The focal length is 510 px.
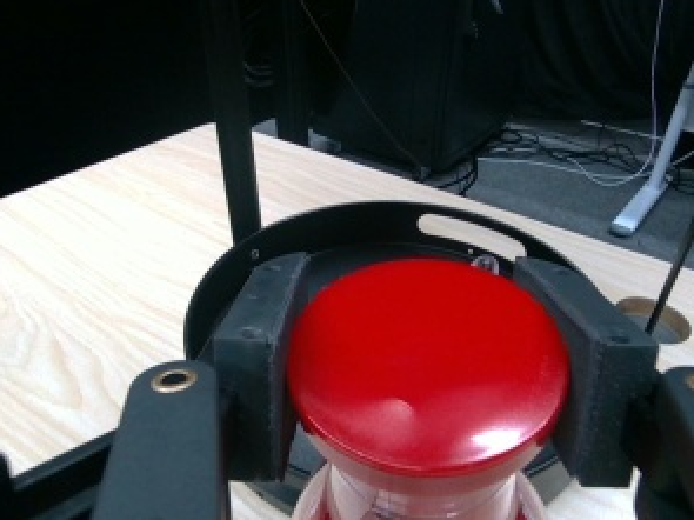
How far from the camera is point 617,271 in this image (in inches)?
15.70

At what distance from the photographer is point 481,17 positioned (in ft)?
5.352

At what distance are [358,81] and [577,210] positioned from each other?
0.881 metres

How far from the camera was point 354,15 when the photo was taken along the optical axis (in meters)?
1.667

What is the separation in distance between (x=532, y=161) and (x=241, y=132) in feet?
6.369

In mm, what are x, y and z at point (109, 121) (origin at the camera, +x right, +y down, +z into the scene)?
(-510, -299, 1114)

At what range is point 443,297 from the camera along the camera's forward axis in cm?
8.4

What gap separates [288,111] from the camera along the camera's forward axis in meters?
1.706

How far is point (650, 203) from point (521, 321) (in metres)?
1.909

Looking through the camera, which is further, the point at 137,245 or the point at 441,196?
the point at 441,196

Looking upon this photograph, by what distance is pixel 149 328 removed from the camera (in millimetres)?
351

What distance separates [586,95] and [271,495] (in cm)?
215.5

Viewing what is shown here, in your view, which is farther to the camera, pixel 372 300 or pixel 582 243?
pixel 582 243

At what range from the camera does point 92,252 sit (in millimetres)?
425

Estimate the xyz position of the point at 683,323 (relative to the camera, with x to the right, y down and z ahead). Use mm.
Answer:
(235, 44, 348)

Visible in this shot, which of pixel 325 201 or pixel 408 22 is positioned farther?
pixel 408 22

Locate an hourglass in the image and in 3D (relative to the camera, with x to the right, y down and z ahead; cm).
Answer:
(429,361), at (1.2, 1.5, 7.3)

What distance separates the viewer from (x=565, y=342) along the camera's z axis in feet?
0.253
